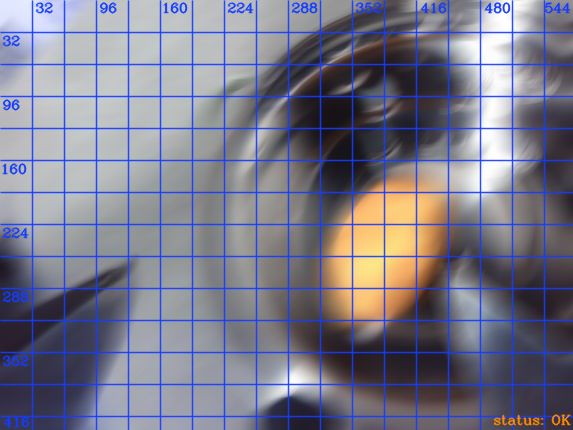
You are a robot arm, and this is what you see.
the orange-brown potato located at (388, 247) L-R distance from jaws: 54 mm right
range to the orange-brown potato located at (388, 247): 249 mm
